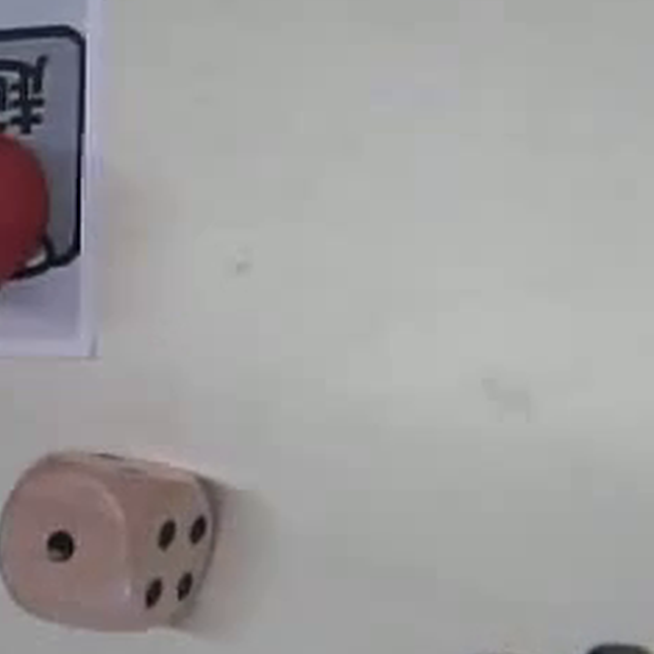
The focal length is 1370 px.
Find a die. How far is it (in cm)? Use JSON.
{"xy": [104, 538], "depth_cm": 24.4}
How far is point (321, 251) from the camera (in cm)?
26.7
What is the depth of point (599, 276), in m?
0.251
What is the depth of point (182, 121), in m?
0.276
